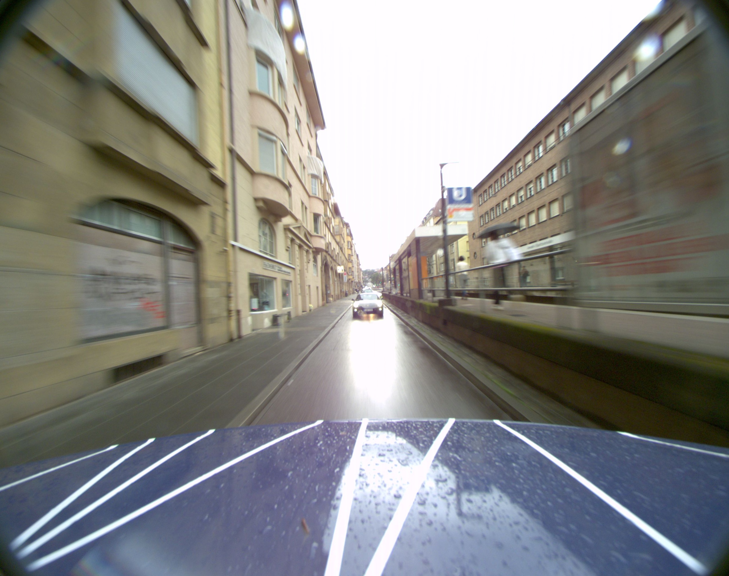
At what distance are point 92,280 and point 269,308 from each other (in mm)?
8009

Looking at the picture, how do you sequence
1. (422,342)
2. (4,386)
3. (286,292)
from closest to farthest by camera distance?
(4,386), (422,342), (286,292)

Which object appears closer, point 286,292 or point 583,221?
point 583,221

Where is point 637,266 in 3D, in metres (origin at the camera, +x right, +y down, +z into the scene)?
(2.18, -0.19, 2.06)

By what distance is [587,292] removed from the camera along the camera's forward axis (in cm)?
253

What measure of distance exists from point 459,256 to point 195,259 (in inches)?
2054

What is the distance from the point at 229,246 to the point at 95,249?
3.74m

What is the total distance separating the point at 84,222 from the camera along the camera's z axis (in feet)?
13.8

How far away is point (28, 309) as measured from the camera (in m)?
3.23

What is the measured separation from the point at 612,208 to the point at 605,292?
2.44 ft

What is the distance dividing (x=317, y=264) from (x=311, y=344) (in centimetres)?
1615

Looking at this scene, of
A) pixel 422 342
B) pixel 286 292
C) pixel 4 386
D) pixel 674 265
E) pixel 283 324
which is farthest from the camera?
pixel 286 292

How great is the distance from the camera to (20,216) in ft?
10.4

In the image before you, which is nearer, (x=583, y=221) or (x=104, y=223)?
(x=583, y=221)

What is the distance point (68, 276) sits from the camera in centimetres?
373

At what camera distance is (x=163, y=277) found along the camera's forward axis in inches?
219

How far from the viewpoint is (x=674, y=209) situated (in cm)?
178

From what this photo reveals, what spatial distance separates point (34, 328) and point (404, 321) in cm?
1026

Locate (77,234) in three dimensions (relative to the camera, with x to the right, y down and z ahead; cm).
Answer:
(-449, -88, 398)

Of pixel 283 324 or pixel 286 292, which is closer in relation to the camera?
pixel 283 324

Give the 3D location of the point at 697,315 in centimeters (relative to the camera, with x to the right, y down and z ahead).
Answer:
(221, 16, 170)

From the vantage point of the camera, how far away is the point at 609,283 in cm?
231

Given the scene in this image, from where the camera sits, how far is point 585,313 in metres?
2.52
